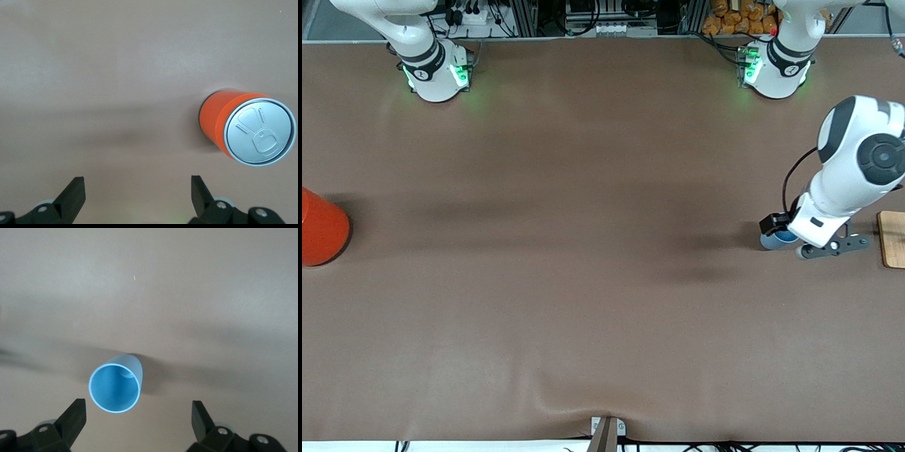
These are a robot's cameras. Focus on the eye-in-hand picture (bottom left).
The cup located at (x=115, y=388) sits 17.7 centimetres from the gripper's fingertips.
